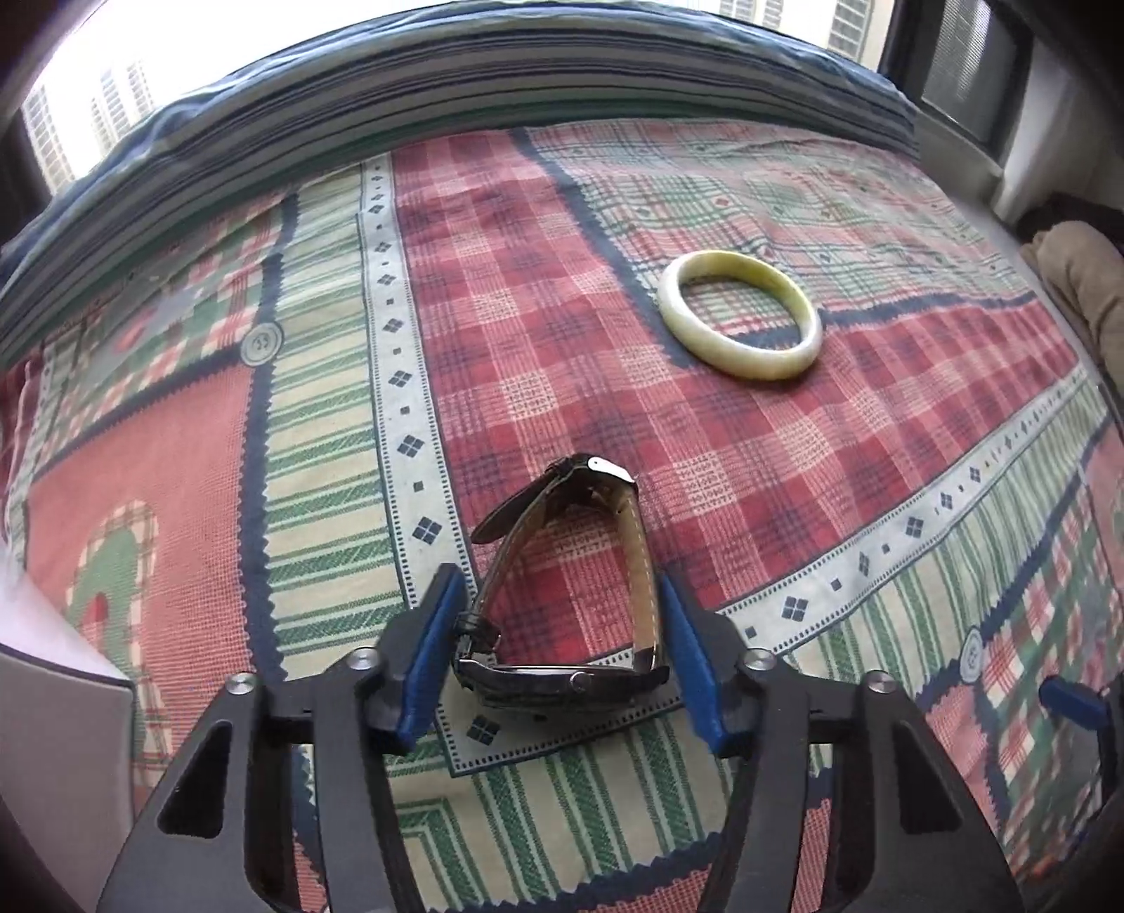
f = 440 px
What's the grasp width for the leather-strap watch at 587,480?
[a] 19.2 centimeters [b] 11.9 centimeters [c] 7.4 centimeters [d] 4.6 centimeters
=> [d] 4.6 centimeters
